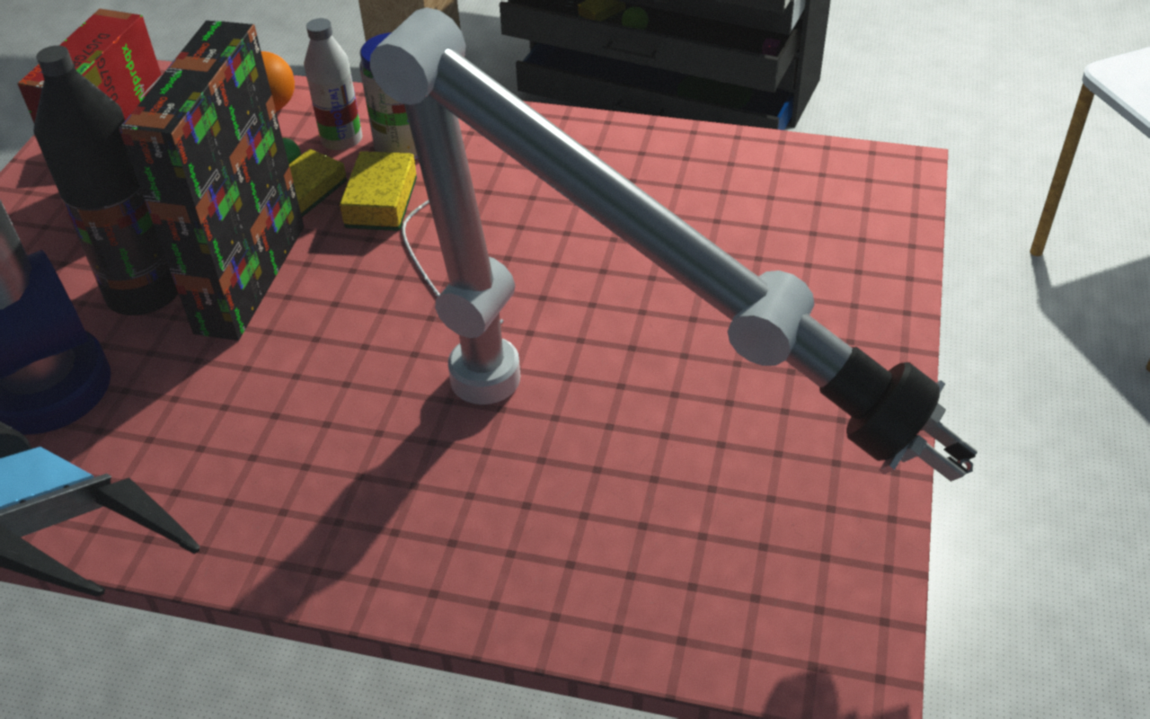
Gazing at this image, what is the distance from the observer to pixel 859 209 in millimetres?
1471

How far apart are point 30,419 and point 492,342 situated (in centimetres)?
47.6

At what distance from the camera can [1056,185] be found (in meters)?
2.527

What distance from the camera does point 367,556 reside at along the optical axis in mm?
1144

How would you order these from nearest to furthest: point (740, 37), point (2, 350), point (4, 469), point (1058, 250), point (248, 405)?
point (4, 469) → point (2, 350) → point (248, 405) → point (1058, 250) → point (740, 37)

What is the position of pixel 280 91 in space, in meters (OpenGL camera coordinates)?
(-0.386, 0.352, -1.606)

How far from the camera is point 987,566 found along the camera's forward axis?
211.7cm

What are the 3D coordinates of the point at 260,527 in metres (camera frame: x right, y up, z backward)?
(-0.301, -0.160, -1.171)

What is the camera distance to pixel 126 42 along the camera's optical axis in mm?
1413

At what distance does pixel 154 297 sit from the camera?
1373mm

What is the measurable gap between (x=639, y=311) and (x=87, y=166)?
0.594 meters

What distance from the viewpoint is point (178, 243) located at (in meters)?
1.254

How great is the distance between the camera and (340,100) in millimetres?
1534

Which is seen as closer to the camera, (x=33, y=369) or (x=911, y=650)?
(x=911, y=650)

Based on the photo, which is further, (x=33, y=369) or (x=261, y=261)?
(x=261, y=261)

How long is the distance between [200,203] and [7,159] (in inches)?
82.74

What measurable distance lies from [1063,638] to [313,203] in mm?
1399
